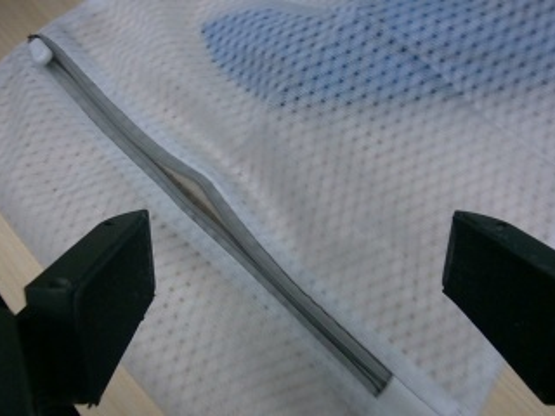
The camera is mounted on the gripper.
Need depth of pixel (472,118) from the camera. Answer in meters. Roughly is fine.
Close to 0.19 meters.

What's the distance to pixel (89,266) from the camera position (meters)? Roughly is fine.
About 0.07 meters from the camera.

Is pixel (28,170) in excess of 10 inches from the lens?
no

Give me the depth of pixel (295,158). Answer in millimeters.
Depth: 186 millimeters.

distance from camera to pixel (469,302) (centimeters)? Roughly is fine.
Close to 10 centimeters.

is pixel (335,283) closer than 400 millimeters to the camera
yes

